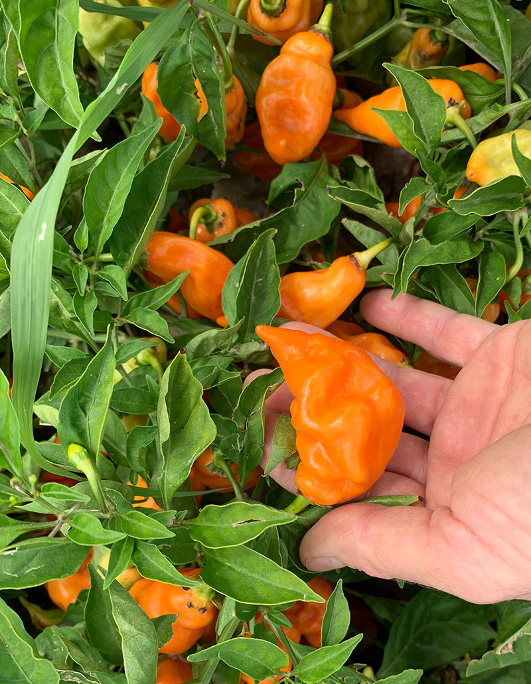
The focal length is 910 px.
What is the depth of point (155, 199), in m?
0.332
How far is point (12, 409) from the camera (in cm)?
27.1
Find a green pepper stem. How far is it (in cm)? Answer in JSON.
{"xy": [517, 245], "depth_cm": 35.7}
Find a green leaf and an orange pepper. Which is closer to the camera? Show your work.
Green leaf: pixel (181, 425), depth ≈ 29.9 cm
Orange pepper: pixel (336, 413), depth ≈ 33.7 cm
Comparison: 29.9 < 33.7
Answer: green leaf
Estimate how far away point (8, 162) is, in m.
0.337
